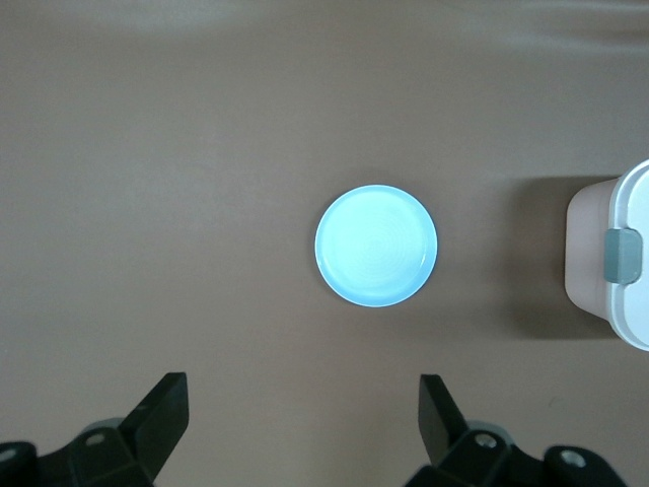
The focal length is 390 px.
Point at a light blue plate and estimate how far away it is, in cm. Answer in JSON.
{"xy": [375, 235], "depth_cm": 61.1}
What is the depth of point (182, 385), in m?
0.145
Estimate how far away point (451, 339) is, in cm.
62.7
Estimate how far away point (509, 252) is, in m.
0.618
